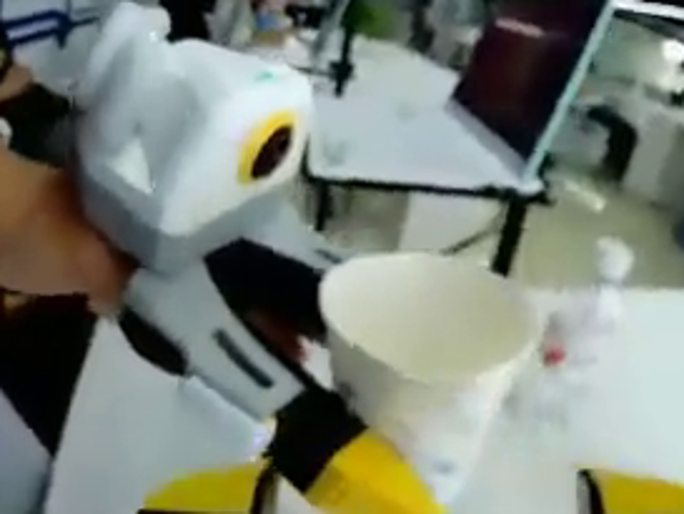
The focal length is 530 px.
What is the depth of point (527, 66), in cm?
65.6
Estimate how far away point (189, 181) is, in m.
0.145
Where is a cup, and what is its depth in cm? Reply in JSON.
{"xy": [429, 334], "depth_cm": 16.4}
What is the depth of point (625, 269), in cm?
39.4
